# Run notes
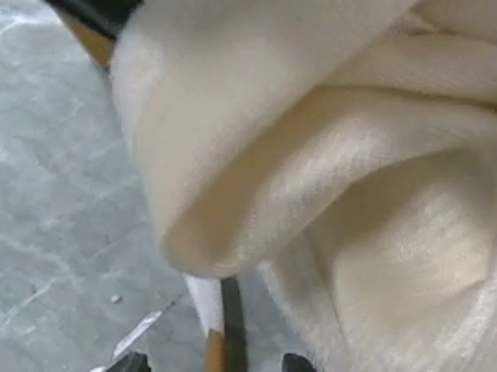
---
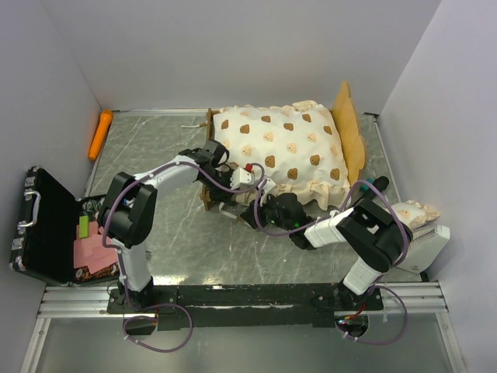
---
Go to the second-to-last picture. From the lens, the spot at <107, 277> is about 0.214 m away.
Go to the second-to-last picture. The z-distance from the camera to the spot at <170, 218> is 0.099 m.
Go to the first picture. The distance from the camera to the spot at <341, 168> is 0.093 m.
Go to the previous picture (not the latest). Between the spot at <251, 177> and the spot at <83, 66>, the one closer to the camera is the spot at <251, 177>.
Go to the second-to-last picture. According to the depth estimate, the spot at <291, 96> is 0.089 m from the camera.
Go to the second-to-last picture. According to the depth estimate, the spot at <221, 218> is 0.101 m from the camera.
